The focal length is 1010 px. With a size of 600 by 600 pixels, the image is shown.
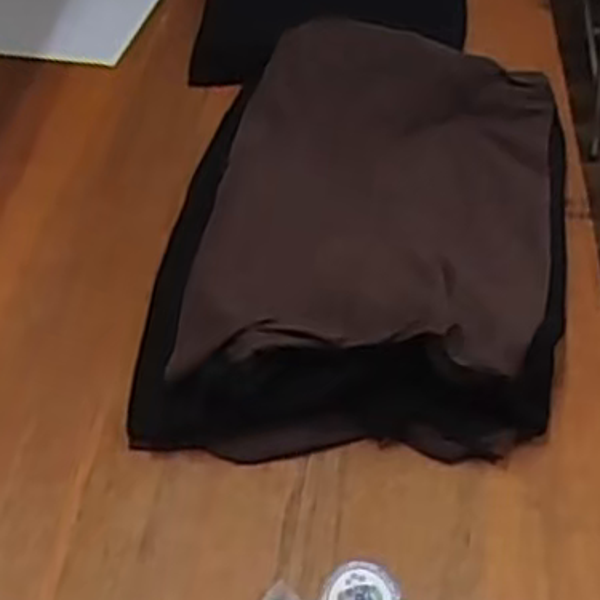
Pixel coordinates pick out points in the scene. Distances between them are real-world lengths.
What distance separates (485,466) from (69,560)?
0.35 meters

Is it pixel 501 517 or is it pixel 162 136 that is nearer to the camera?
pixel 501 517

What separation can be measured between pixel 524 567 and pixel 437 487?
0.324ft

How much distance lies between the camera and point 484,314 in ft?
2.69

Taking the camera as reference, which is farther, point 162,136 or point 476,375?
point 162,136

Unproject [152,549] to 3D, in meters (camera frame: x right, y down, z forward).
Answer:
(-0.119, 0.203, 0.840)

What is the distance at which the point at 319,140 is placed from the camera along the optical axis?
1073 millimetres

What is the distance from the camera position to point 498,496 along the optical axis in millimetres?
846

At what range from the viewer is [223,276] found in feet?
2.91

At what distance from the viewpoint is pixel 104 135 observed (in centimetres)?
117.5

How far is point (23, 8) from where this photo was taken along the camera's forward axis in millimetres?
1558

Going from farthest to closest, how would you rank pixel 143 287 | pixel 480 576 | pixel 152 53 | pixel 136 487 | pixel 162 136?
pixel 152 53, pixel 162 136, pixel 143 287, pixel 136 487, pixel 480 576

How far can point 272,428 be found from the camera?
0.89 m

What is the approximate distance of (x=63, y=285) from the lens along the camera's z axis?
1.05 meters

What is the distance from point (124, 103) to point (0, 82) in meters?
0.17

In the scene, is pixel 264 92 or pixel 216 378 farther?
pixel 264 92

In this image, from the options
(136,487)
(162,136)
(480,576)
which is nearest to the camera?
(480,576)

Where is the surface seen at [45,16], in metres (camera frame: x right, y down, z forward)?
(-0.394, -0.441, 1.577)

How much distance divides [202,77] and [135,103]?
115 mm

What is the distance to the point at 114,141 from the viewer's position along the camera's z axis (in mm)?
1169

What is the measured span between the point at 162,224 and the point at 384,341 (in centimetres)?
38.1

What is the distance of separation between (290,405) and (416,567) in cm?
17.4

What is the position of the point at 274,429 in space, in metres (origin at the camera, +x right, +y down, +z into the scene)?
(-0.021, 0.113, 0.887)
